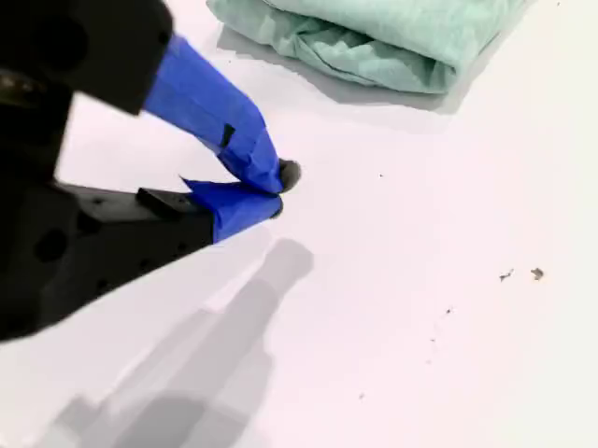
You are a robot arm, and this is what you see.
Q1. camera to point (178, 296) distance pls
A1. Seen from the camera, point (178, 296) lies at a depth of 164 mm.

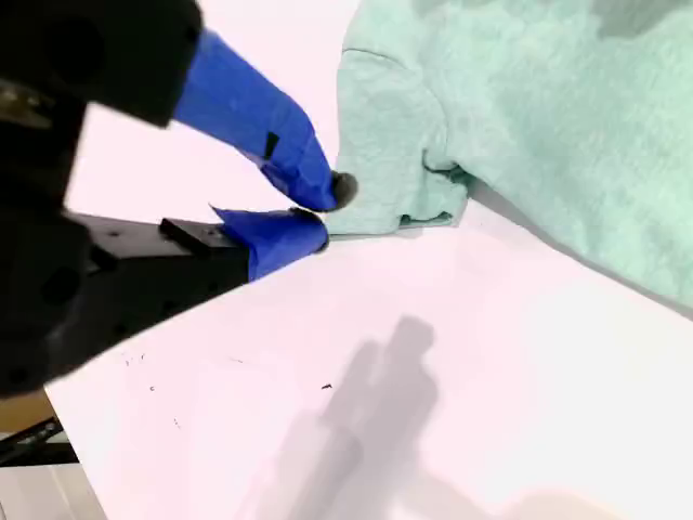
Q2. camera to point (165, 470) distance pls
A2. Seen from the camera, point (165, 470) lies at a depth of 242 mm.

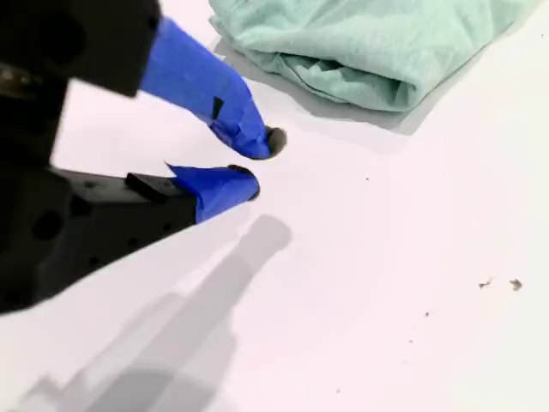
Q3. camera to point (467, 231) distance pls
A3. Seen from the camera, point (467, 231) lies at a depth of 122 mm.

